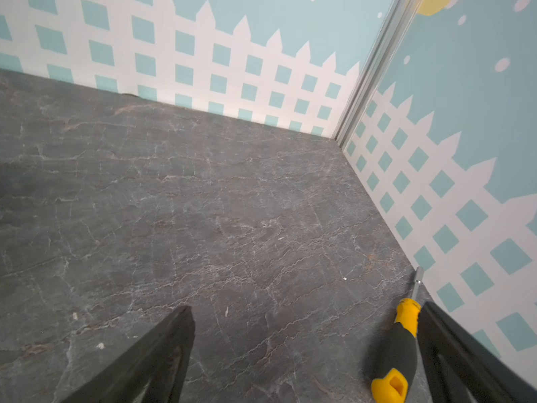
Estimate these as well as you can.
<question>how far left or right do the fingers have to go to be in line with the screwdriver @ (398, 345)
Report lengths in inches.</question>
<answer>I'd say 3.6 inches to the right.</answer>
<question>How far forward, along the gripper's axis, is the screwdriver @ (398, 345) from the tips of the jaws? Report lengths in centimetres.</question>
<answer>Close to 7.2 centimetres.</answer>
